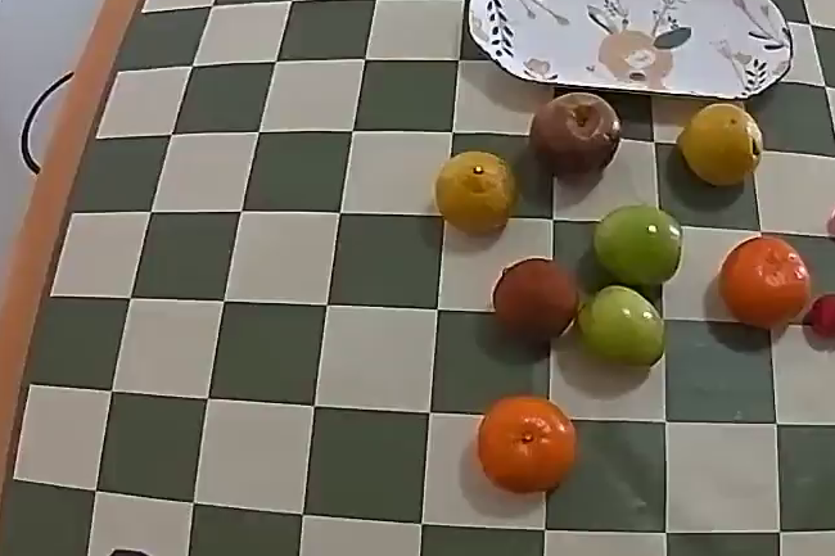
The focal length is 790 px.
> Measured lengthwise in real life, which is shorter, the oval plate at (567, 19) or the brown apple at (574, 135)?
the brown apple
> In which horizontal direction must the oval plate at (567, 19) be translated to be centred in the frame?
left
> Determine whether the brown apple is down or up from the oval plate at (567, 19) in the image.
down
